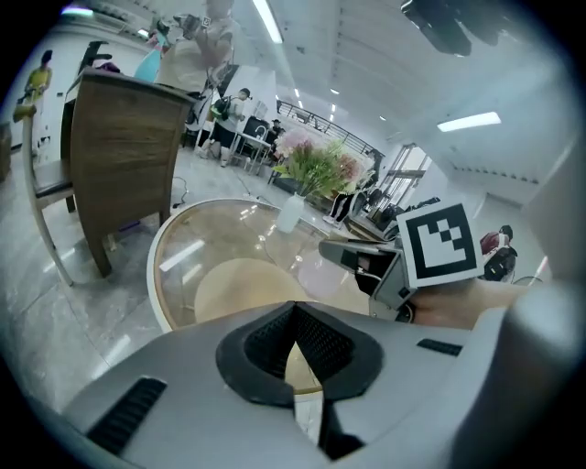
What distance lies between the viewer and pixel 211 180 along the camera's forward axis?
165.9 cm

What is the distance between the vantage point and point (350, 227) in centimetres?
277.8

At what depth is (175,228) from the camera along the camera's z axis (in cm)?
24.7

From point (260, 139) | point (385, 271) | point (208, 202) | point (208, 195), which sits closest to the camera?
point (385, 271)

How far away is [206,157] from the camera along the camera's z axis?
2542mm

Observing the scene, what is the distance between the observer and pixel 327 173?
1.080ft

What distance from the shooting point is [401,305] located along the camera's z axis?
0.362 ft

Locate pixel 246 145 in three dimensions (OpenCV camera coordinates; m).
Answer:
(-1.086, -2.106, 2.812)

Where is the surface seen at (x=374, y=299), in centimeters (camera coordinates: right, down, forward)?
(9.1, 7.3, 13.5)

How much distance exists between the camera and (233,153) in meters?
2.847

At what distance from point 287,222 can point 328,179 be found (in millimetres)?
173

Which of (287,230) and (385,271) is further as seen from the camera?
(287,230)

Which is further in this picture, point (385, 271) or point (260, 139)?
point (260, 139)

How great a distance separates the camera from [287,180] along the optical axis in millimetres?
2946

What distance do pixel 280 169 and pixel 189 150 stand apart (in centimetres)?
357.8

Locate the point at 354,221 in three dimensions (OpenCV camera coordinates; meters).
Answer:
(1.406, -0.320, 3.002)

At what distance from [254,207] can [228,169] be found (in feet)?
8.586

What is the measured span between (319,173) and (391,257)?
10.95 inches

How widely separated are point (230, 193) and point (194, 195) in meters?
0.475

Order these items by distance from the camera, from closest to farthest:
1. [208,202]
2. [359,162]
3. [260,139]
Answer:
1. [359,162]
2. [208,202]
3. [260,139]

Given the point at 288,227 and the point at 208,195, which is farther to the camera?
the point at 208,195

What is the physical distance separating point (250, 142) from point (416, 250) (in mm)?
3387

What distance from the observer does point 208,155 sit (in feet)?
8.447
